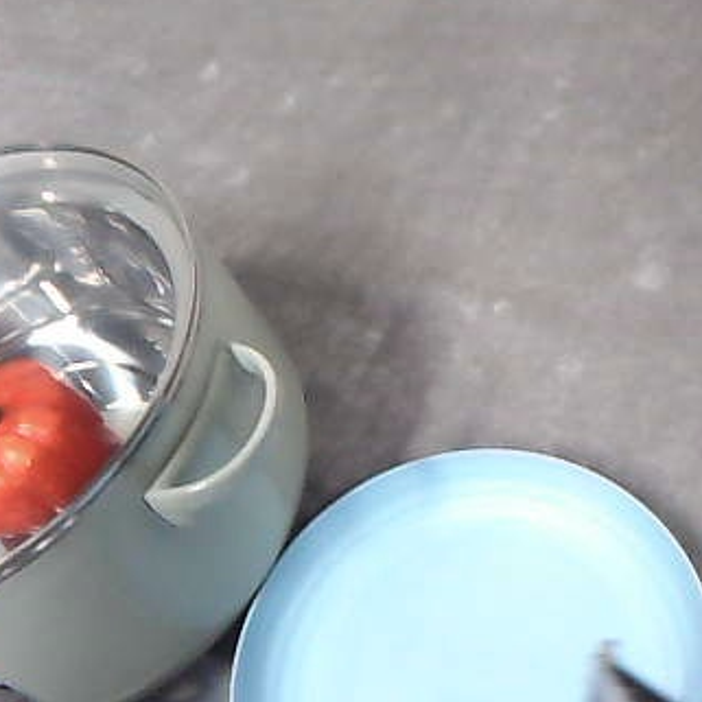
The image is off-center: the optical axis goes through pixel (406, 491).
camera frame is x right, y down, z forward. where is the lid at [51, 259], in cm? (-17.0, -11.1, 47.3)
